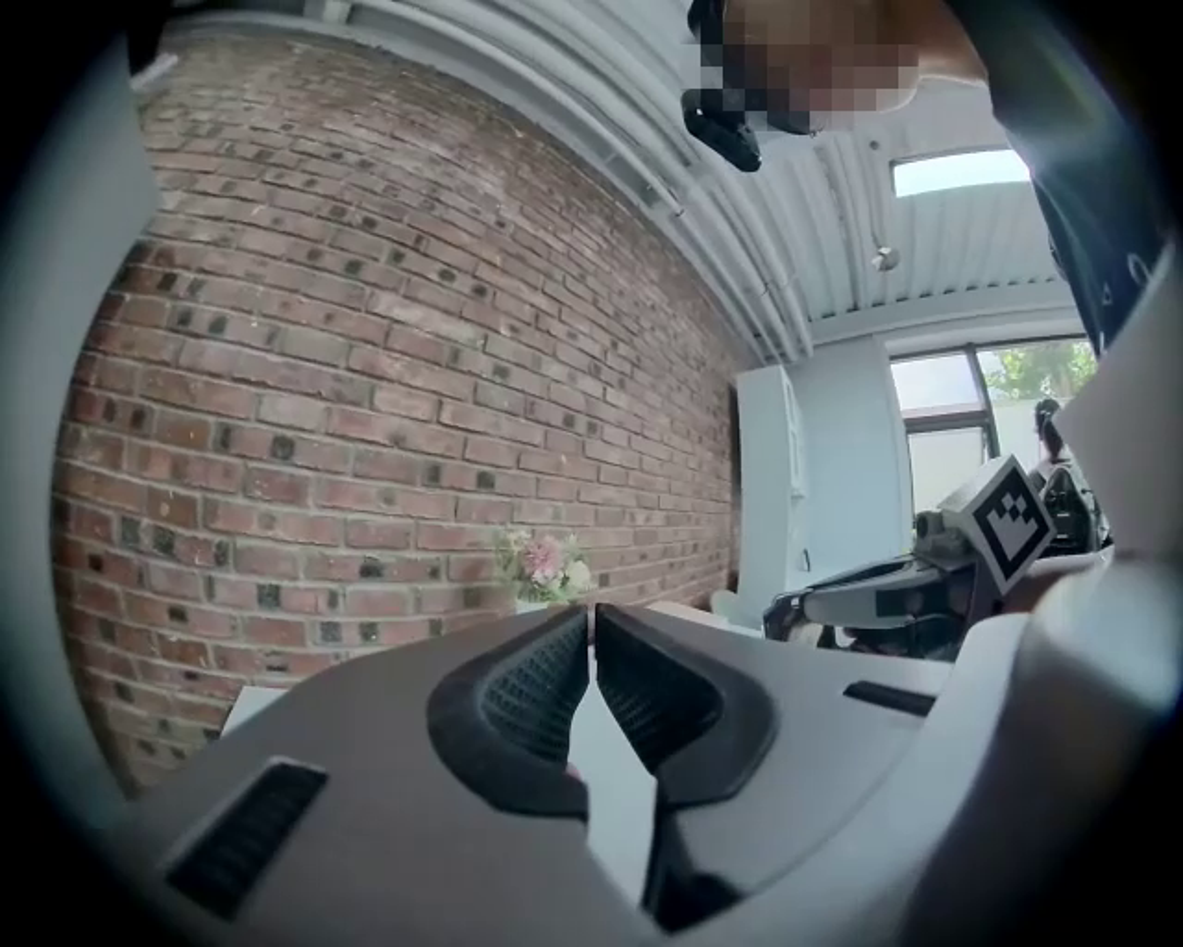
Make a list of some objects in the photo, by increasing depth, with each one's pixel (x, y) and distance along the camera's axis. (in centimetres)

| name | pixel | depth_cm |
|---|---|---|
| pink flower bouquet | [546, 568] | 41.6 |
| white cabinet | [771, 435] | 135.7 |

